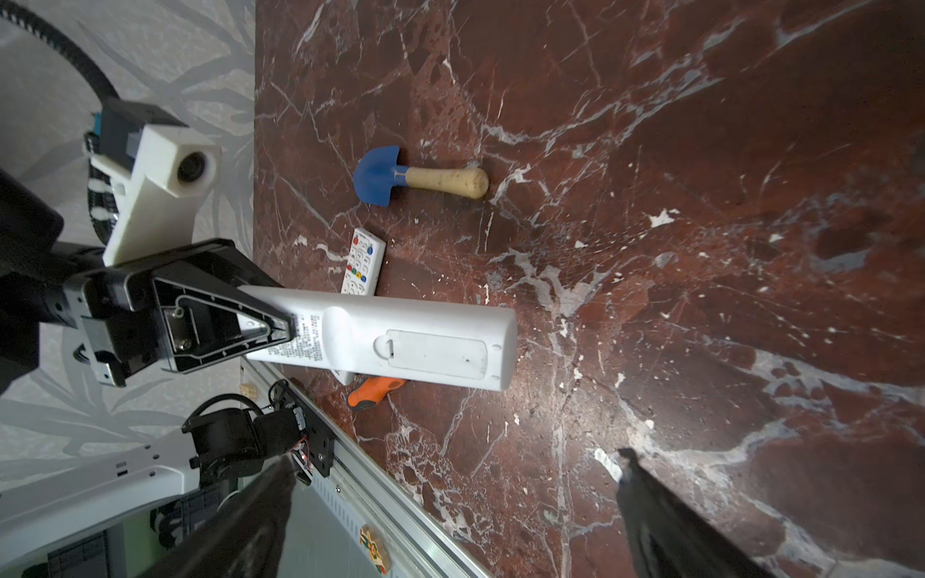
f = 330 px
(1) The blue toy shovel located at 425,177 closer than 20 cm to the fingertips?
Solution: no
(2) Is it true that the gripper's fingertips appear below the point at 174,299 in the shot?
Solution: yes
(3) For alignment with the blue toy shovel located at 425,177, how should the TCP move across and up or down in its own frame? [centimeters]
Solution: left 2.0, up 4.0
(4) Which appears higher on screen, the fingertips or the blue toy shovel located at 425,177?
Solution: the blue toy shovel located at 425,177
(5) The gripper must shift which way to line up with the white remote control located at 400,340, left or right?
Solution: left
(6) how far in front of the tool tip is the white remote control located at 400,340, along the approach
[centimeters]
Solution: 10.0
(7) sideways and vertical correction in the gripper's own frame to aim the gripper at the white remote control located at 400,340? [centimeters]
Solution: left 2.8, down 2.4
